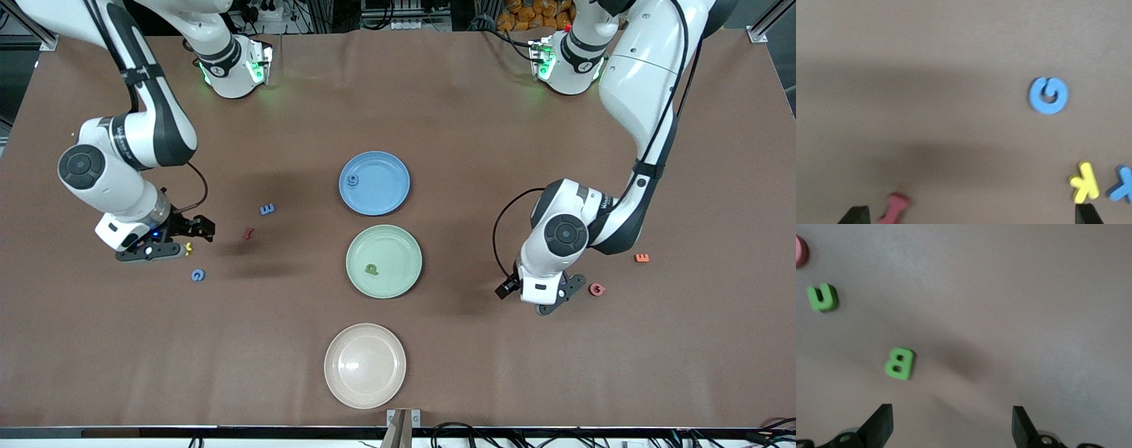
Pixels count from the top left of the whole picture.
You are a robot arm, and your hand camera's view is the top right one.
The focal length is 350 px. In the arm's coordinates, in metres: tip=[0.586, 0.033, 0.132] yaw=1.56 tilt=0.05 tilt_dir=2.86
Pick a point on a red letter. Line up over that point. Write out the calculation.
Red letter: at (895, 210)
Going straight down, the gripper lands at: (980, 141)
Gap right in the picture ≈ -0.073 m
Gap up in the picture ≈ -0.057 m
Picture right, in the arm's axes = (cos(yaw), sin(yaw)) = (cos(1.56), sin(1.56)) = (0.011, 1.000)
Picture up, in the arm's axes = (-sin(yaw), cos(yaw)) = (-1.000, 0.011)
Move = gap right × picture right + gap up × picture up = -0.073 × (0.011, 1.000) + (-0.057) × (-1.000, 0.011) = (0.056, -0.074) m
New position = tip + move = (0.586, 0.033) + (0.056, -0.074) = (0.642, -0.041) m
Distance to move = √(0.056² + (-0.074)²) = 0.093 m
Lined up already (within 0.02 m)? 0.093 ≥ 0.02, so no
